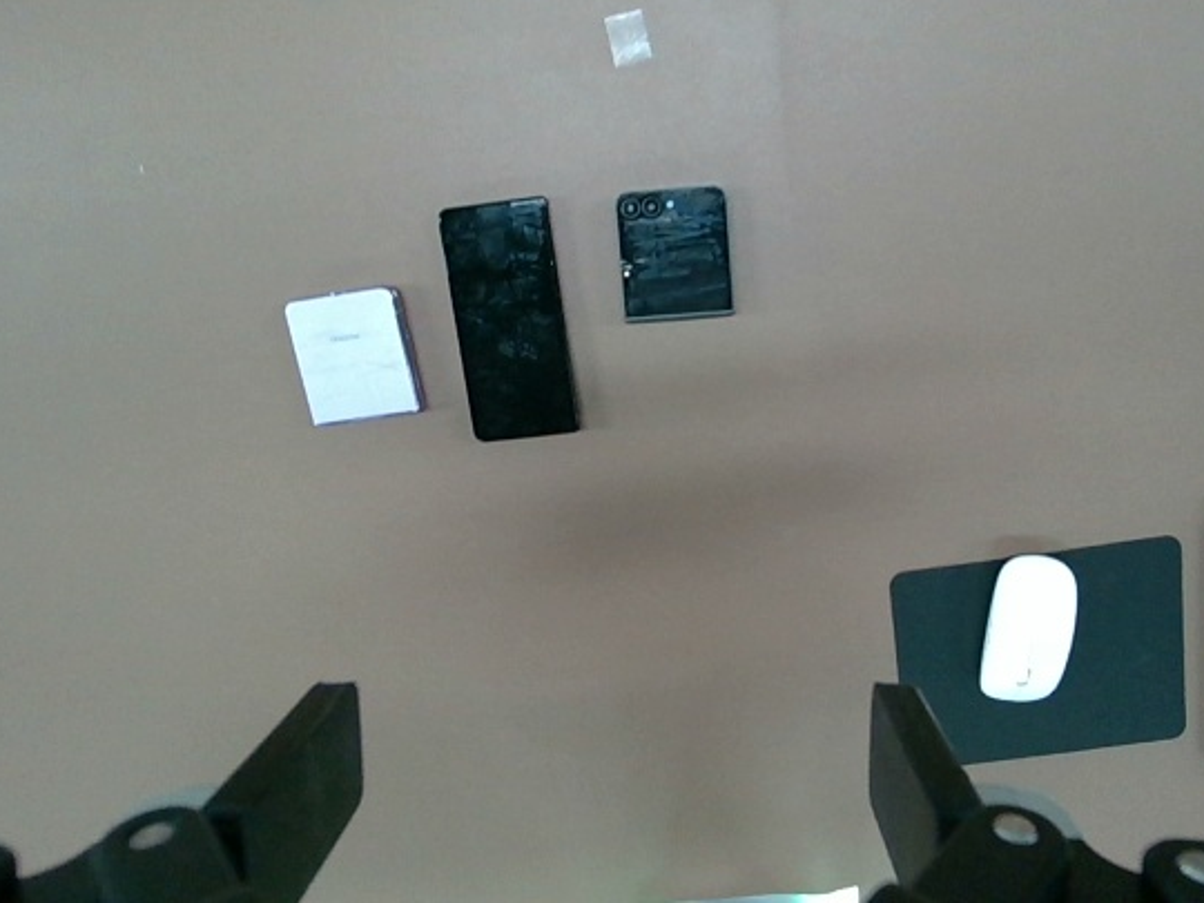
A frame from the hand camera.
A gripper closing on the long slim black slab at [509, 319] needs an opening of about 2.8 in.
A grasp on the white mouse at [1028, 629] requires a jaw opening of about 2.4 in.
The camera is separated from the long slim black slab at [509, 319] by 22.6 in.
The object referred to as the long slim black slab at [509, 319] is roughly 6.1 in long.
